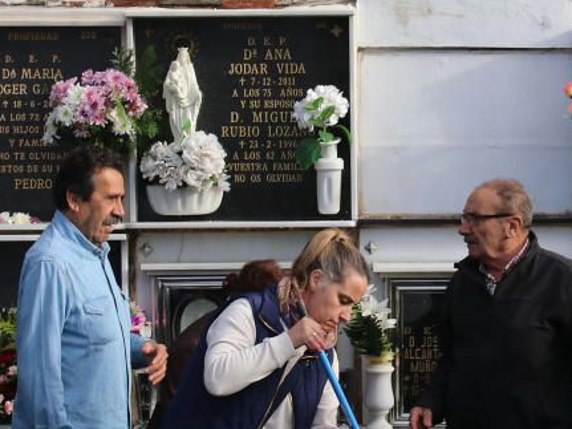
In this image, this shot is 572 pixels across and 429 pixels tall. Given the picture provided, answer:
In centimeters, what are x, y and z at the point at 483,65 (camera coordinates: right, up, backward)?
(95, 71, -665)

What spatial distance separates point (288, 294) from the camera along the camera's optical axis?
4267 millimetres

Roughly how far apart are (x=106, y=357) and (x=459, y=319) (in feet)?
4.10

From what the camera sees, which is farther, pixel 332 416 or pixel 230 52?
pixel 230 52

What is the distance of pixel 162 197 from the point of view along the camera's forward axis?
6.55m

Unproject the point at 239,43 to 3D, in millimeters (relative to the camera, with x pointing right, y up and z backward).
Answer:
(-221, 817, -6662)

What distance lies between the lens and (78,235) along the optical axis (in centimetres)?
477

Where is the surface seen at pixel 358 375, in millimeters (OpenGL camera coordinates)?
(341, -749, -6531)

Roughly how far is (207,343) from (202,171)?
2330 millimetres

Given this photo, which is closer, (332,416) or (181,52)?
(332,416)

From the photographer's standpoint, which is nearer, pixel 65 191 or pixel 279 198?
pixel 65 191

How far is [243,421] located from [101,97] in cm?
250

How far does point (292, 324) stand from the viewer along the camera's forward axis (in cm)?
426

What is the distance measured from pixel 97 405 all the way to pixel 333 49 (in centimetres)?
253

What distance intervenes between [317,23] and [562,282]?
89.0 inches

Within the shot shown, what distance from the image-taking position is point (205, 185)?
6466mm

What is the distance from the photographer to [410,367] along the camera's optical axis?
6.59 meters

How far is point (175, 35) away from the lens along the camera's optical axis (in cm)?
667

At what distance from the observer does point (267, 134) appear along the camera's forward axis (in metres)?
6.64

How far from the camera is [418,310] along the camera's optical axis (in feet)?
21.6

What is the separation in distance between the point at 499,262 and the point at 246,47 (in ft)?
7.34
